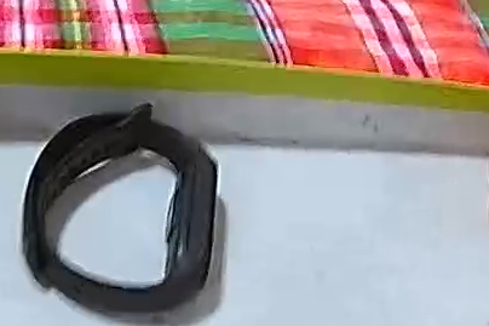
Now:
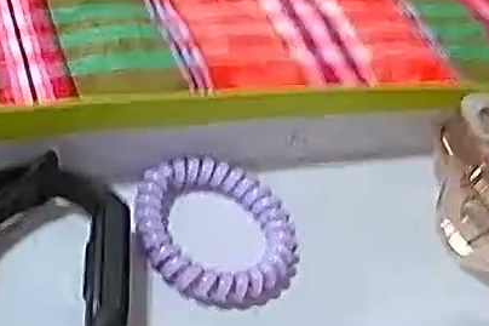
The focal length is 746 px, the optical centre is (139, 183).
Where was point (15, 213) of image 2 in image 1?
[105, 158]
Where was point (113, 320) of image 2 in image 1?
[195, 267]
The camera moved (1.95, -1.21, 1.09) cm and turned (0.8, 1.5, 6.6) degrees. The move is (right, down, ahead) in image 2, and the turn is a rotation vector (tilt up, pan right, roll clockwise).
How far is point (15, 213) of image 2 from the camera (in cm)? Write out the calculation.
In image 1: (105, 158)
Lens distortion: small
With the camera's turn undone = (105, 158) rotated by (-0.8, -1.5, -6.6) degrees = (83, 174)
Shift in x = 83 - 15 = 68 px
Pixels from centre = 83 - 139 = -56 px
Depth = (focal length * move right - pixels from centre * move ahead) / shift = (746 * 1.95 - (-56) * 1.09) / 68 = (1454.7 - (-61.04)) / 68 = 1515.74 / 68 = 22.3 cm
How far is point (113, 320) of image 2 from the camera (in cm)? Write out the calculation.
In image 1: (195, 267)
Lens distortion: small
With the camera's turn undone = (195, 267) rotated by (-0.8, -1.5, -6.6) degrees = (185, 272)
Shift in x = 185 - 113 = 72 px
Pixels from centre = 185 - 139 = 46 px
Depth = (focal length * move right - pixels from centre * move ahead) / shift = (746 * 1.95 - 46 * 1.09) / 72 = (1454.7 - 50.14) / 72 = 1404.56 / 72 = 19.5 cm
